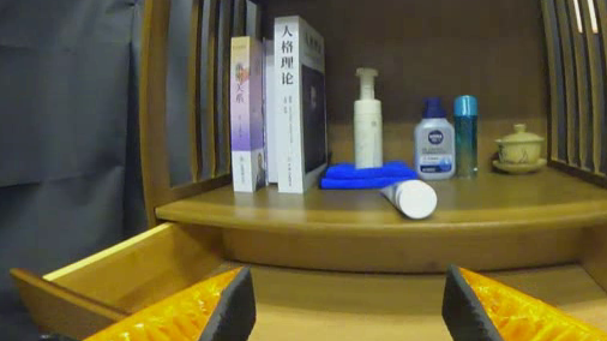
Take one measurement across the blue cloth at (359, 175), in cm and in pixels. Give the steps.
Real size ≈ 13.2 cm
Edge pixels: (321, 177), (415, 173)
Size in pixels = √((415 - 321)² + (177 - 173)²) = 94 px
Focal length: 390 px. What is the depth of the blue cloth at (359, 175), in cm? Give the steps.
Distance from the camera = focal length × real size / size in pixels = 390 × 13.2 / 94 = 54.8 cm
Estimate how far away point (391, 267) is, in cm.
46.0
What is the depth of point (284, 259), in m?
0.486
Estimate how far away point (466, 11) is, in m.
0.685
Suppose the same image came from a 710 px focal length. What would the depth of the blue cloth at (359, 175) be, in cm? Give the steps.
Distance from the camera = focal length × real size / size in pixels = 710 × 13.2 / 94 = 99.7 cm
